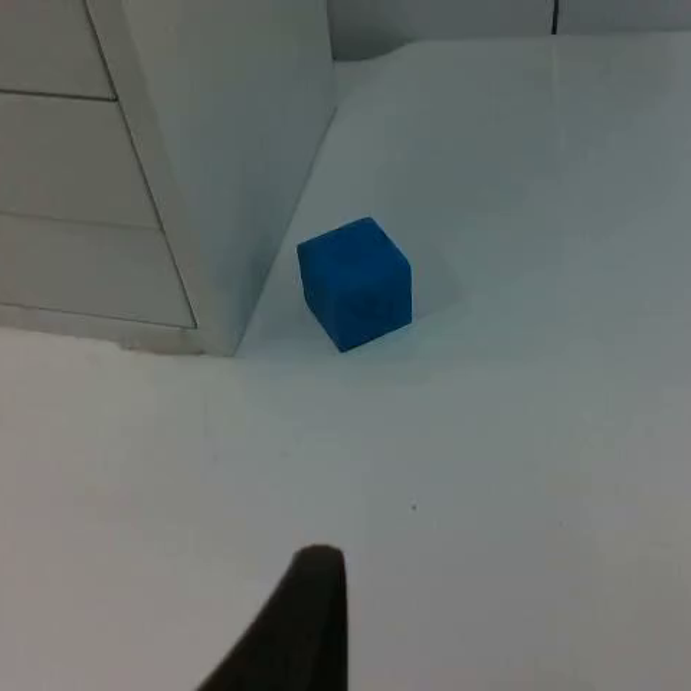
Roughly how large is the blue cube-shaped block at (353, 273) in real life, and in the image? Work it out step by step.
Real span ≈ 6.7 cm
Endpoints: (335, 230), (380, 336)
Span in pixels = √((380 − 335)² + (336 − 230)²) = 115 px
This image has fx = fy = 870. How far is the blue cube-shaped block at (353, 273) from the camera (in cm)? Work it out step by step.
Depth = focal length × real span / span in pixels = 870 × 6.7 / 115 = 50.7 cm
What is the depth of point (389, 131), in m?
0.656
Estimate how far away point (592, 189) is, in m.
0.598
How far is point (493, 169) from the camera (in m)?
0.620
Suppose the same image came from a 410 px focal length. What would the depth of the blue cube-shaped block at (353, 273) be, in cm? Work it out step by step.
Depth = focal length × real span / span in pixels = 410 × 6.7 / 115 = 23.9 cm
